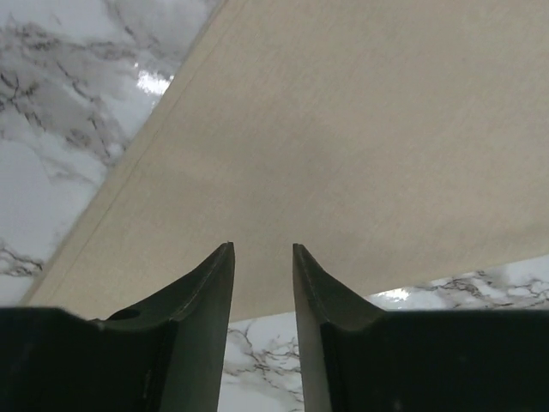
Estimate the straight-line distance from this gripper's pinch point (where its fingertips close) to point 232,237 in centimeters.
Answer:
11.3

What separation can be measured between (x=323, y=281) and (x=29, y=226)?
233mm

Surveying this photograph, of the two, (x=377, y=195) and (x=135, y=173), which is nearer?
(x=135, y=173)

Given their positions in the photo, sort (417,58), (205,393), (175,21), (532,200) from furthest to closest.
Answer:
(532,200) → (417,58) → (175,21) → (205,393)

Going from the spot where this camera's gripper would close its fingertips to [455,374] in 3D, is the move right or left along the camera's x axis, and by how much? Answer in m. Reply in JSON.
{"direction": "right", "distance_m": 0.023}

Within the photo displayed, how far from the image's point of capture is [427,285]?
29.4 centimetres

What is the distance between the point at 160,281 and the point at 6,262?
10.9 centimetres

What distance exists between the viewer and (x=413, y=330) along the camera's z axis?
0.033m

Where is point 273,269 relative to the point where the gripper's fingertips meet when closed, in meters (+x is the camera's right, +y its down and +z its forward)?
(0.003, 0.029, 0.120)

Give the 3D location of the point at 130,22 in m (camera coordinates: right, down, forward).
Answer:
(-0.094, -0.121, 0.214)

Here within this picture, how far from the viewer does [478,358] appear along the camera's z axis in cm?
3.1

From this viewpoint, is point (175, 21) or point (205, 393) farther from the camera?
point (175, 21)

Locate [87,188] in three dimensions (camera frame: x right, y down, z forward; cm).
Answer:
(-13.3, -1.5, 23.5)

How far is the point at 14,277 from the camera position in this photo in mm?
243

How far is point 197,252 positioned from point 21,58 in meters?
0.170

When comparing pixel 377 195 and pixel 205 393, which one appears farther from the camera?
pixel 377 195

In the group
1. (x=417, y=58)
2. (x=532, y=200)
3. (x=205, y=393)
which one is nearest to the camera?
(x=205, y=393)

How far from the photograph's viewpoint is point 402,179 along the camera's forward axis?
0.266 m

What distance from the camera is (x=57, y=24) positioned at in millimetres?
209

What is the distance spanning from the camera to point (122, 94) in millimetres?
224

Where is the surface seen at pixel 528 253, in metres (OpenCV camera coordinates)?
(0.229, 0.040, 0.301)

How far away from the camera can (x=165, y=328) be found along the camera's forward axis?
63 millimetres

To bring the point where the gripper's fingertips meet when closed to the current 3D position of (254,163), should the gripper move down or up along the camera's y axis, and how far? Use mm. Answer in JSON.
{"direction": "up", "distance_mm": 53}

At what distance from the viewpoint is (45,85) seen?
0.216m

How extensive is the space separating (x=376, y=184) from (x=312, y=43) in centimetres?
11.3

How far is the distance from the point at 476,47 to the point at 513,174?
109 millimetres

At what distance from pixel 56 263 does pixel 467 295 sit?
1.129 ft
